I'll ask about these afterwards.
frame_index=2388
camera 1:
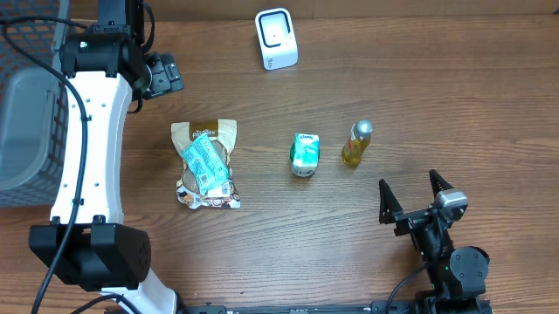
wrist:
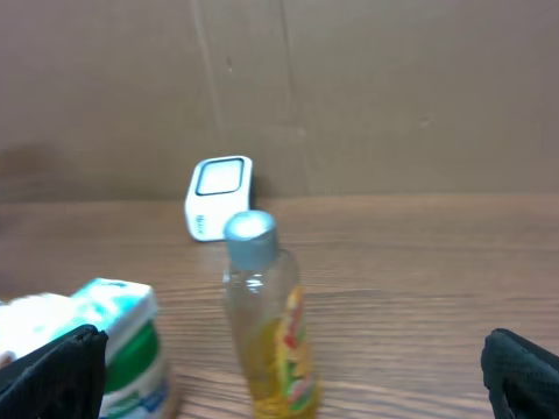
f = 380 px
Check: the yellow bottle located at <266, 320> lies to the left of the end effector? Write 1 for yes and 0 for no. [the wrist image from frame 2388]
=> 1
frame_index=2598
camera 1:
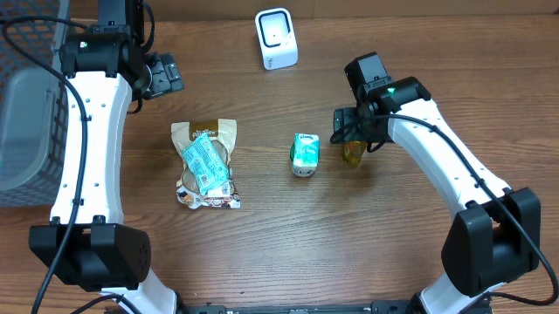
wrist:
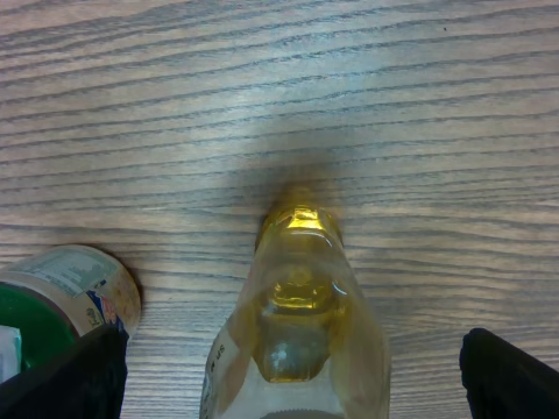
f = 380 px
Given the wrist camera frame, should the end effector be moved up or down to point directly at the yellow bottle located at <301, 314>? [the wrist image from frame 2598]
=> up
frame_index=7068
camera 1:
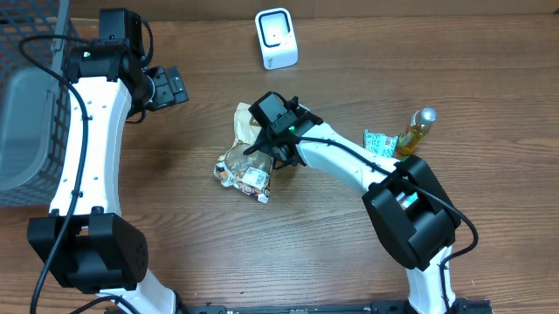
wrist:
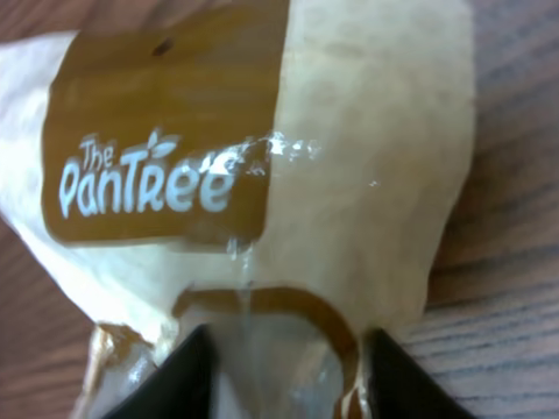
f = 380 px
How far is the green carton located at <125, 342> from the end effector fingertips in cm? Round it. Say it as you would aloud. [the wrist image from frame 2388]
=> twenty centimetres
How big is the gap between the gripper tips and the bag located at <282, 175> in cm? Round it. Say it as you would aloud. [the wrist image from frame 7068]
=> five centimetres
